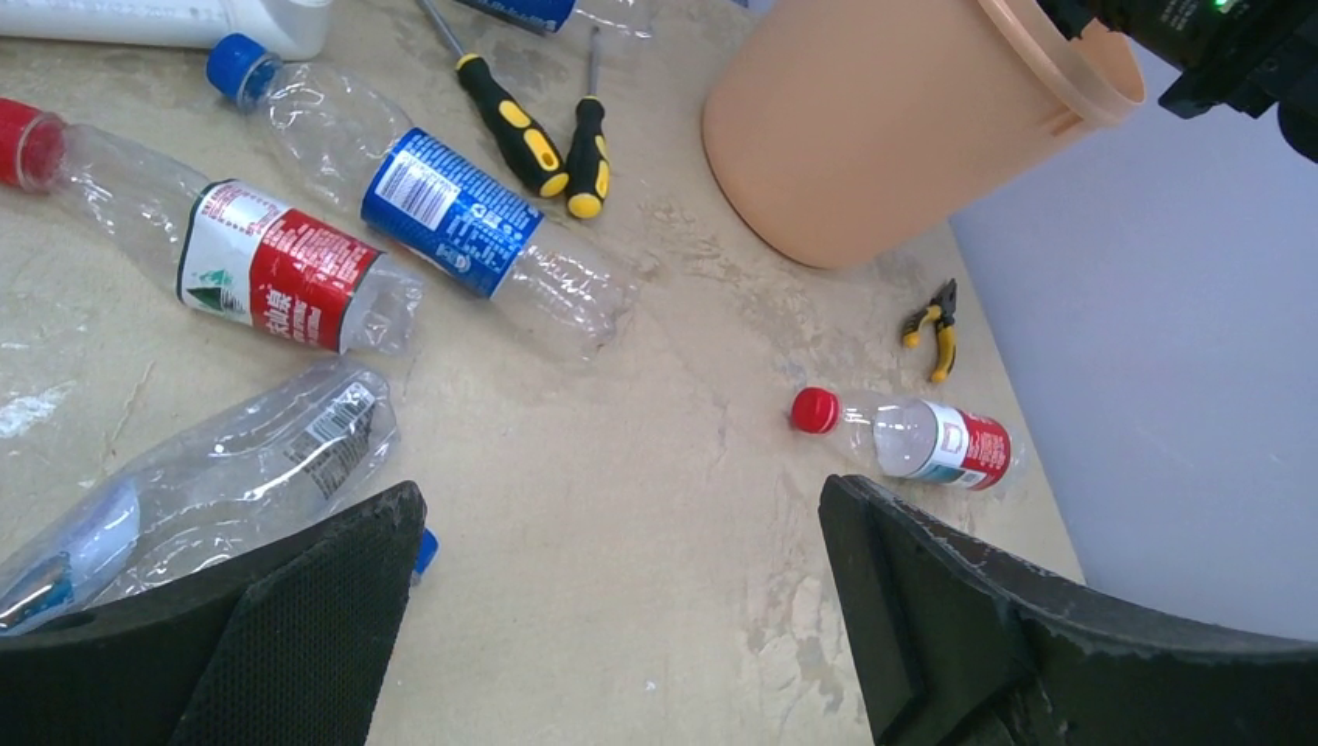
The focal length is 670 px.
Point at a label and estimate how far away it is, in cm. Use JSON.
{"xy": [437, 205], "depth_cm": 32.7}
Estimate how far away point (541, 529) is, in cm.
35.0
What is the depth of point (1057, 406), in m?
0.73
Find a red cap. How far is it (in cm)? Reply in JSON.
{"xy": [42, 154], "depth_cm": 26.1}
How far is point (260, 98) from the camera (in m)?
0.32
